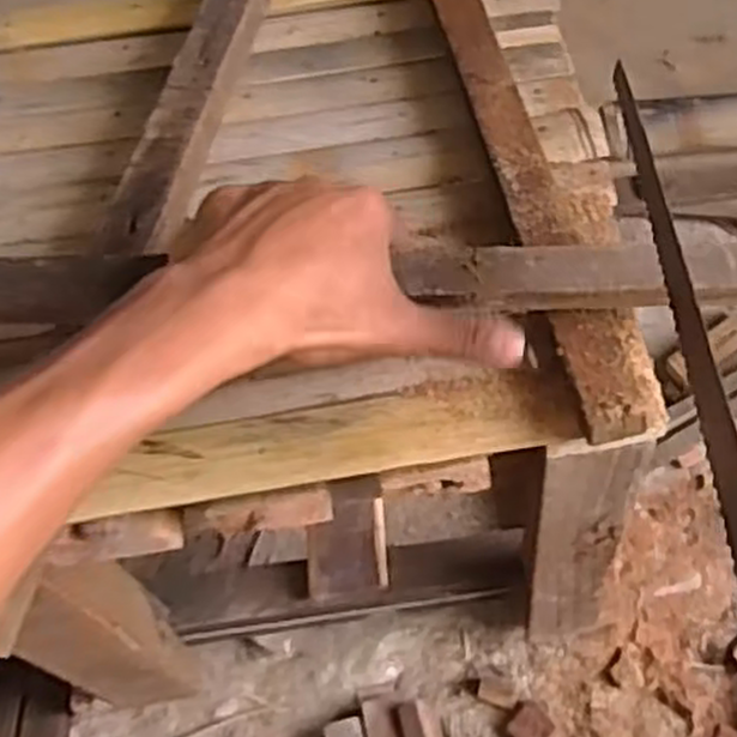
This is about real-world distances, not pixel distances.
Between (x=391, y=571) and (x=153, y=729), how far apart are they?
0.791 feet

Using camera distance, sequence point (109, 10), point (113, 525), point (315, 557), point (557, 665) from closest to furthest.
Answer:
point (113, 525) < point (109, 10) < point (315, 557) < point (557, 665)

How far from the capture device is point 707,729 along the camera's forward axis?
2.509 ft

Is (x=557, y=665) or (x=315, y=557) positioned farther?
(x=557, y=665)

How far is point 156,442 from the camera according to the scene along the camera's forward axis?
472mm

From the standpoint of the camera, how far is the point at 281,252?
0.382 m

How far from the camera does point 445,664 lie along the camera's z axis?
81.4 centimetres

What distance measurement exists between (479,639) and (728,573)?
0.225m

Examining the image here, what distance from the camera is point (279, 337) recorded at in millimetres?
364

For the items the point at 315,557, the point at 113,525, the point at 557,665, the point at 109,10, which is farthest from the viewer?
the point at 557,665

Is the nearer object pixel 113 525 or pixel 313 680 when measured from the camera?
pixel 113 525

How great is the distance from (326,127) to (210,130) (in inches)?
2.63

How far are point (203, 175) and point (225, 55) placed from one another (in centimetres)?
8.1

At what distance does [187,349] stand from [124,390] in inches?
1.05

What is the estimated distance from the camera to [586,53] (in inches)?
39.60

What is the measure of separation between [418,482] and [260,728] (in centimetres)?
43.7

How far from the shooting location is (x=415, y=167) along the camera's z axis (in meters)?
0.532

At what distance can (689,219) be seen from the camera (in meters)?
0.964

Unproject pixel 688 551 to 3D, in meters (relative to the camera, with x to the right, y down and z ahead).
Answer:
(0.286, 0.161, 0.813)

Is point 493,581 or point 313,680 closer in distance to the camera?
point 493,581

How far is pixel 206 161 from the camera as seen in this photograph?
555 mm

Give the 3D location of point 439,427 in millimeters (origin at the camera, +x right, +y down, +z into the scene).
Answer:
(36, 27, 455)

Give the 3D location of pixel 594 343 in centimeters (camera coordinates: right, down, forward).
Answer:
(11.1, -1.3, 44.1)
